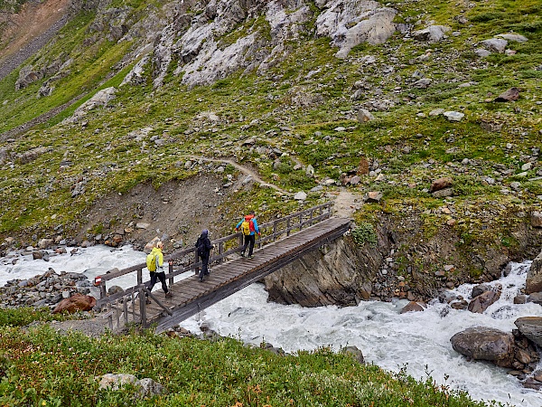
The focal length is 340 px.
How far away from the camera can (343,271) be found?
19.6 m

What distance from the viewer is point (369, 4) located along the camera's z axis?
50.5 metres

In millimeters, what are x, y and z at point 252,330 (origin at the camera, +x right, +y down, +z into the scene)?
(-927, 6352, 17047)

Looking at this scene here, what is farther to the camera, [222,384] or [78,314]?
[78,314]

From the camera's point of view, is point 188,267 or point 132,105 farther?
point 132,105

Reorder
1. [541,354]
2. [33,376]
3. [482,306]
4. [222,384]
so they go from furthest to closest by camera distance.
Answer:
1. [482,306]
2. [541,354]
3. [222,384]
4. [33,376]

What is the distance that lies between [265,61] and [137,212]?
3459cm

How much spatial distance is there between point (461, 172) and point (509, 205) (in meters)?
4.88

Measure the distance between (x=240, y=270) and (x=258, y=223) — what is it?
9.10m

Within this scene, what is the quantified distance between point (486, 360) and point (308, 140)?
75.6 ft

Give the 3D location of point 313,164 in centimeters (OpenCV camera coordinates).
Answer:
(368, -344, 2984)

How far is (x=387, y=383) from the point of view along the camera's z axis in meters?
8.98

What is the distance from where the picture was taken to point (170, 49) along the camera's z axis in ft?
217

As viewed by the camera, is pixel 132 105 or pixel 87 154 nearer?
pixel 87 154

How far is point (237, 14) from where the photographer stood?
61.8m

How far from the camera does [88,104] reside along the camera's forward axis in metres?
60.9

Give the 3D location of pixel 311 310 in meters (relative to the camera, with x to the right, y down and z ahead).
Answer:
(2.20, 5.86, 18.64)

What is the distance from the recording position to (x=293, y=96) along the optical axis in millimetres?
42062

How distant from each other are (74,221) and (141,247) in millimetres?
7651

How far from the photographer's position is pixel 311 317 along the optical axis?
17.9 m

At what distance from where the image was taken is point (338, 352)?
42.9ft

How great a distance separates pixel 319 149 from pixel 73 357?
26.6 metres

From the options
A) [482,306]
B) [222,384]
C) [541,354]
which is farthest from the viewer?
[482,306]
